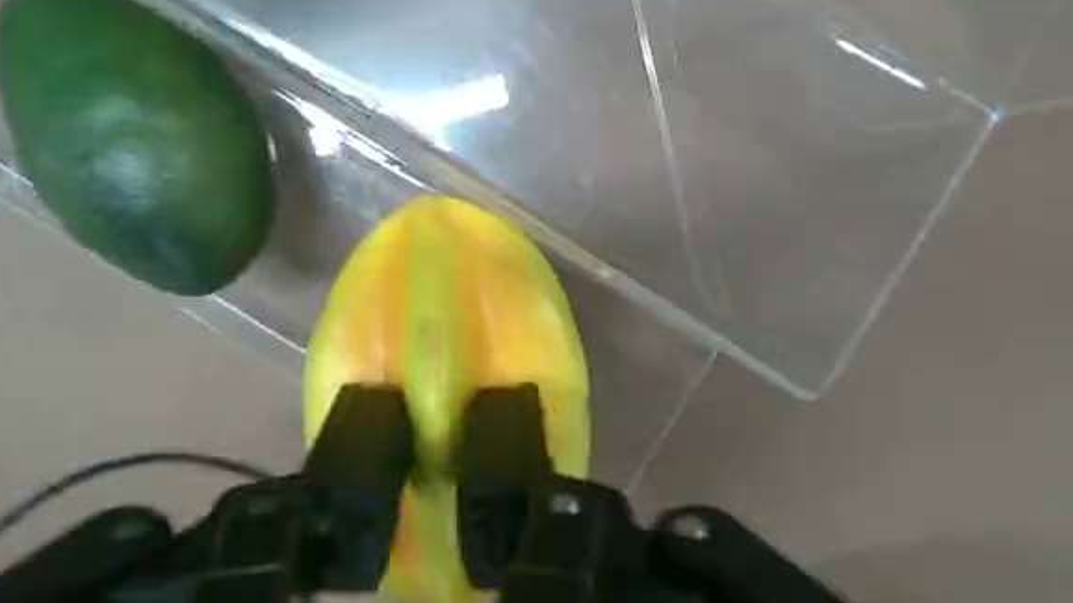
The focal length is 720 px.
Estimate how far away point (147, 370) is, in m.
0.254
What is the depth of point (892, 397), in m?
0.254
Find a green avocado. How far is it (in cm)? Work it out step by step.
Location: (136, 134)
Edges: (65, 227), (190, 34)
Span in pixels = √((190 − 65)² + (227 − 34)²) = 230 px
Real span ≈ 5.7 cm
Distance = focal length × real span / span in pixels = 720 × 5.7 / 230 = 17.8 cm
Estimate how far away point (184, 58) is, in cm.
17.9
